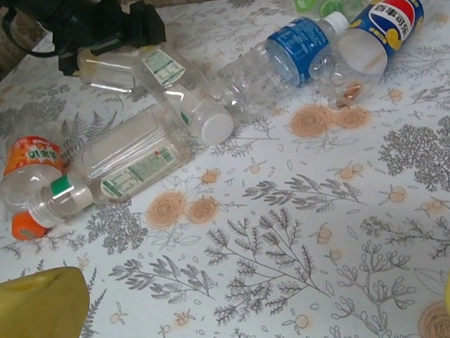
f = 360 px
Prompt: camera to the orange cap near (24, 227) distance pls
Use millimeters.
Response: Roughly 364 mm.

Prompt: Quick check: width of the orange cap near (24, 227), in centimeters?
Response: Around 3.2 cm, I'd say.

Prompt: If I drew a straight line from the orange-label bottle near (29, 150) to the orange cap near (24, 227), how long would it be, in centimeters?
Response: Just about 9.0 cm.

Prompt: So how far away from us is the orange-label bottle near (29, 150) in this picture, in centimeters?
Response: Maybe 40.6 cm.

